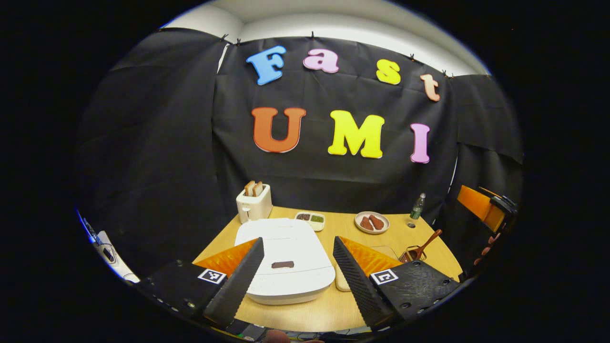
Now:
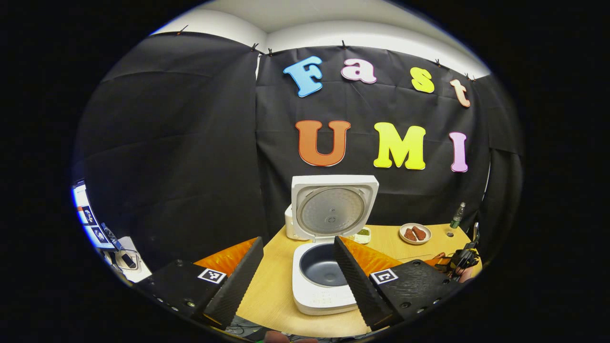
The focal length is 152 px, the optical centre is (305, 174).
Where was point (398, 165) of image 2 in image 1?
[353, 152]
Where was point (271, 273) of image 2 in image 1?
hidden
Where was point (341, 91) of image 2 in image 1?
[301, 80]
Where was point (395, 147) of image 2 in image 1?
[351, 135]
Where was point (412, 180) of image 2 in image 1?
[368, 168]
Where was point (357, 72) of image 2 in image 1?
[320, 62]
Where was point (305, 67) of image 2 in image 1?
[268, 57]
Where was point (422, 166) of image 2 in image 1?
[379, 155]
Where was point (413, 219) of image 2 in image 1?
[369, 208]
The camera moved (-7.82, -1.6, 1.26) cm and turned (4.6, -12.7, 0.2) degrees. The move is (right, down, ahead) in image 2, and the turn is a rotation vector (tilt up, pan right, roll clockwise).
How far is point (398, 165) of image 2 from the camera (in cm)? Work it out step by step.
In image 1: (353, 152)
Lens distortion: too large to triangulate
Depth by eye ~ 76.4 cm
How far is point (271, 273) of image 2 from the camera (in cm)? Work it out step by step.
In image 1: hidden, so can't triangulate
Depth by eye ~ 41.1 cm
